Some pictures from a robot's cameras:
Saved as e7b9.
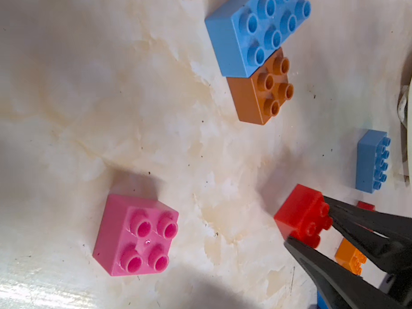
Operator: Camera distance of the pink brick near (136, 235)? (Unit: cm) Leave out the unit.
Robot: 12.5
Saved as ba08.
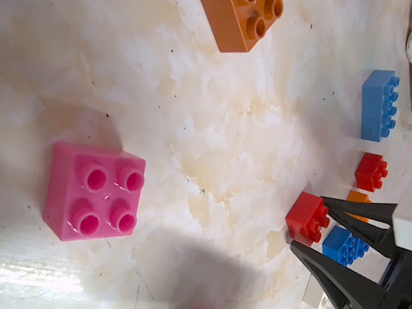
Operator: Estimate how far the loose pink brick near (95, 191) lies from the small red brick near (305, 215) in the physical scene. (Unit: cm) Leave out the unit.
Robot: 21.0
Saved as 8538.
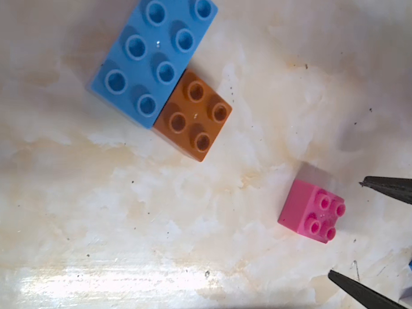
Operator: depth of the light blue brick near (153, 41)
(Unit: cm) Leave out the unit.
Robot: 13.5
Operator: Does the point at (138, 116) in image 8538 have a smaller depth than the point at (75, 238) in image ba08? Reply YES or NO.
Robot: NO
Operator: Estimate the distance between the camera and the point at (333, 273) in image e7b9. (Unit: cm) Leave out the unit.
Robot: 19.4
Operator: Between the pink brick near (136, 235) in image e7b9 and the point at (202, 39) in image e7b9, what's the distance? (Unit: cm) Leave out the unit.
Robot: 9.9
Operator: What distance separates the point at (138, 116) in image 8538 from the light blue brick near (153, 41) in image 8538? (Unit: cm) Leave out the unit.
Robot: 3.1
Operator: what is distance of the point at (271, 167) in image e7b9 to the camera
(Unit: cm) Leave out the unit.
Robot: 23.6
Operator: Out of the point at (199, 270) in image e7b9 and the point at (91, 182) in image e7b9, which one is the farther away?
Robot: point at (199, 270) in image e7b9
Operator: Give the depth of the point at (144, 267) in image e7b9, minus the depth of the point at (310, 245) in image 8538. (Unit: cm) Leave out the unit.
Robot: -9.3
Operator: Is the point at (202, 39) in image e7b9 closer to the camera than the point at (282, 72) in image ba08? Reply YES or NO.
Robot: YES
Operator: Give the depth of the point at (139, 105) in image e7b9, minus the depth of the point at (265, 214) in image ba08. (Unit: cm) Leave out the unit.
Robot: -9.8
